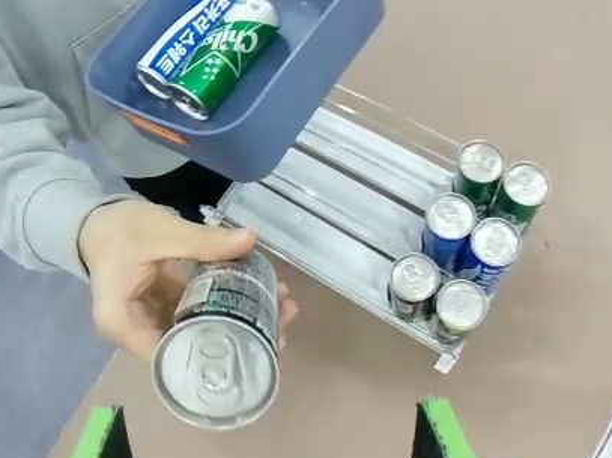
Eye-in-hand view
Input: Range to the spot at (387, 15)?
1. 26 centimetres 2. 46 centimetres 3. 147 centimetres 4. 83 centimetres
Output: 4
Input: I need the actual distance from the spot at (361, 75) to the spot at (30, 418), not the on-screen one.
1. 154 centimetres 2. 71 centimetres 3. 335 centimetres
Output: 1
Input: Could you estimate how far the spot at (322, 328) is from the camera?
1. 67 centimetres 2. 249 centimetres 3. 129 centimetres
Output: 1
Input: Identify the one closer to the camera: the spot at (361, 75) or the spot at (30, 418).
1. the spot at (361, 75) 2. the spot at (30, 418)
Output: 1
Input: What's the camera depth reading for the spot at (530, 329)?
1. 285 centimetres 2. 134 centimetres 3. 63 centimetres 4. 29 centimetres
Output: 3
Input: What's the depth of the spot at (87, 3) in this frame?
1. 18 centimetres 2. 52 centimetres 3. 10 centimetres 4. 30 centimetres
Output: 2
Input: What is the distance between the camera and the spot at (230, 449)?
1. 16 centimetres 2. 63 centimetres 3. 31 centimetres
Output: 2
